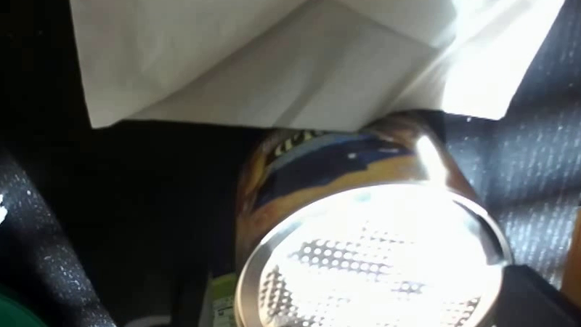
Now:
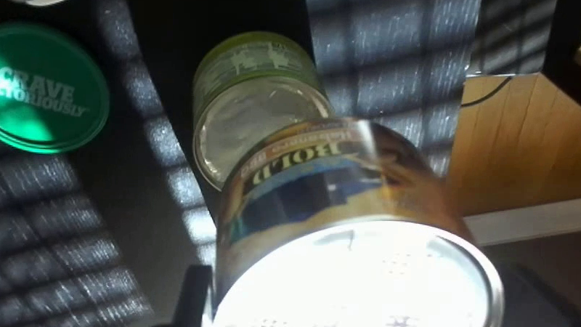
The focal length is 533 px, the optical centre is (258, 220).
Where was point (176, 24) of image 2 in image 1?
[141, 266]
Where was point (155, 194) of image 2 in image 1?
out of view
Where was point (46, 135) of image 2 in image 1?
out of view
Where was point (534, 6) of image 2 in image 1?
out of view
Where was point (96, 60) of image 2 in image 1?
[39, 311]
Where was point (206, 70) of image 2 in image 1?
out of view
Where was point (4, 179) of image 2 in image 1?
out of view
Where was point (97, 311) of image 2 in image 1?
out of view
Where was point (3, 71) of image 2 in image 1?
out of view
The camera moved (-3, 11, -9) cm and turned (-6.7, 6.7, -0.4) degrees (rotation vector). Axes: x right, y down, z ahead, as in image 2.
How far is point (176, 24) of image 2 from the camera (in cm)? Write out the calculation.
In image 1: (141, 266)
Lens distortion: small
Without the rotation = (141, 266) rotated by (6.7, -6.7, 0.4) degrees = (74, 203)
Parallax in y = 203 − 24 = 179 px
Pixels from centre = 203 − 220 = -17 px
Depth = (focal length × move down − pixels from centre × move ahead) ÷ parallax = (533 × 11 − (-17) × (-9)) ÷ 179 = (5863 − 153) ÷ 179 = 5710 ÷ 179 = 31.9 cm
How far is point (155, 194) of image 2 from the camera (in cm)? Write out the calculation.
In image 1: out of view, so can't triangulate
Depth by eye ≈ 40.7 cm
